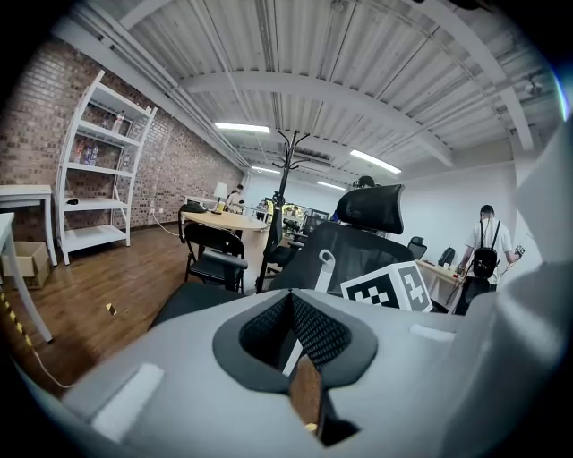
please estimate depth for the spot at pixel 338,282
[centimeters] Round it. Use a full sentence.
Looking through the camera, the spot at pixel 338,282 is about 39 centimeters away.
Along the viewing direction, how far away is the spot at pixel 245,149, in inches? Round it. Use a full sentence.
From the lens, the spot at pixel 245,149 is about 175 inches away.
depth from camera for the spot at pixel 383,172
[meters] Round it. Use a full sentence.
Looking through the camera, the spot at pixel 383,172 is about 3.59 meters away.
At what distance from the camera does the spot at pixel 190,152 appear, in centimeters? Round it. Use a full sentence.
The distance between the lens and the spot at pixel 190,152 is 267 centimeters.
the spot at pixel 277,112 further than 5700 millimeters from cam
no
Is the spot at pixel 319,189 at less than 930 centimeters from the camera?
yes
